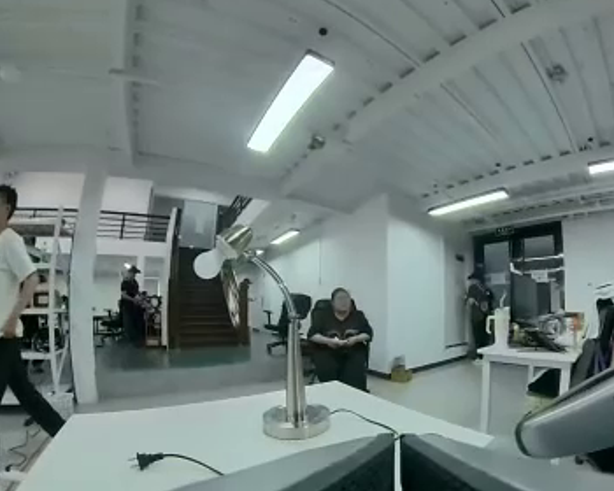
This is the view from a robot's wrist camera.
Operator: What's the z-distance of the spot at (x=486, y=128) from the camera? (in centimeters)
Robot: It's about 228 centimetres away.
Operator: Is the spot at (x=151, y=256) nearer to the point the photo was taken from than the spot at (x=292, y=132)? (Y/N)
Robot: N
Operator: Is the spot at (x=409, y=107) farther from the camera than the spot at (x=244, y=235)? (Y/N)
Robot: Y
